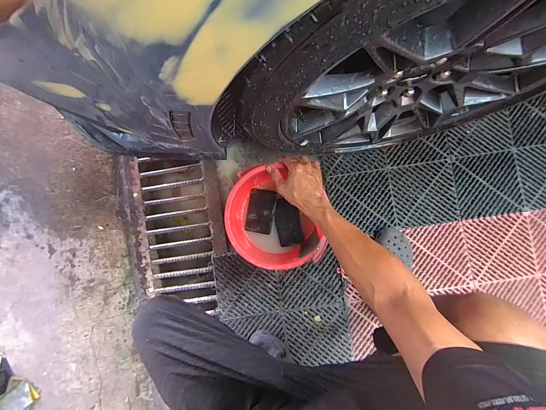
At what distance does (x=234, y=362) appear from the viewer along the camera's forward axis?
0.477m

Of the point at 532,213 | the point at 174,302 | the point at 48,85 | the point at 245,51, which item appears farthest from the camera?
the point at 532,213

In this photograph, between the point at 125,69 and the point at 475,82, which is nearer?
the point at 125,69

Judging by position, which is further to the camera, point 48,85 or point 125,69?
point 48,85

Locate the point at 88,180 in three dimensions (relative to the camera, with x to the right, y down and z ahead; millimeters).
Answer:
(-625, -82, 834)

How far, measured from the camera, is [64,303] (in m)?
0.815

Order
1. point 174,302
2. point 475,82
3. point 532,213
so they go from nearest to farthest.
point 475,82 → point 174,302 → point 532,213

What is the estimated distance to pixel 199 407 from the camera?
1.579 ft

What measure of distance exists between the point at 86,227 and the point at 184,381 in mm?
622

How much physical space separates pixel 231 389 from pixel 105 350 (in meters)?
0.588

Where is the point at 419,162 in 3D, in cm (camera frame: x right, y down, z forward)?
(47.5, -13.8, 79.9)

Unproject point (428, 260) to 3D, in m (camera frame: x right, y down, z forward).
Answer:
(0.497, 0.179, 0.789)

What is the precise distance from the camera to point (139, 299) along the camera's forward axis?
84.3cm

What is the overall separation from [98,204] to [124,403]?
0.674m

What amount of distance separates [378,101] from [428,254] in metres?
0.533

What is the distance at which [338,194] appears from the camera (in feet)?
2.617

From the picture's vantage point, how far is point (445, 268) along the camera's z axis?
2.569 ft

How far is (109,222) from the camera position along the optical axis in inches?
33.00

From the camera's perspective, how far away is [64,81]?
0.880 ft

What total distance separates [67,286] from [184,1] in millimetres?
983

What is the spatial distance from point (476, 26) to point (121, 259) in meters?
1.020

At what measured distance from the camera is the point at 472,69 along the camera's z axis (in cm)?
44.3

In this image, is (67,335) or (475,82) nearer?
(475,82)
